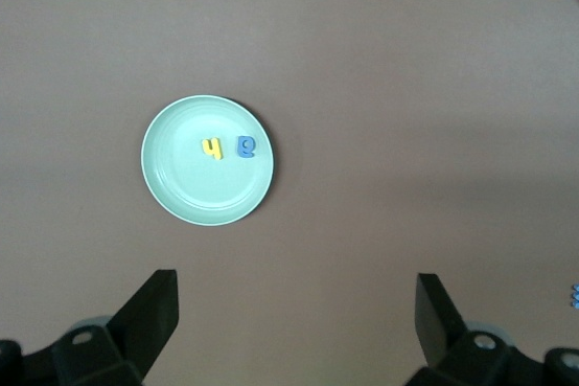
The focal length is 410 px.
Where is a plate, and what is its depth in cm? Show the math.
Location: (207, 154)
Edges: (141, 160), (273, 160)
Size in the image = 273 - 141 = 132 px
True size ≈ 19.9 cm
Depth = focal length × true size / size in the image = 410 × 19.9 / 132 = 61.8 cm
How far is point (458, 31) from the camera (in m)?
0.596
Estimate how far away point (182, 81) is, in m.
0.613
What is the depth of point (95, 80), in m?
0.615
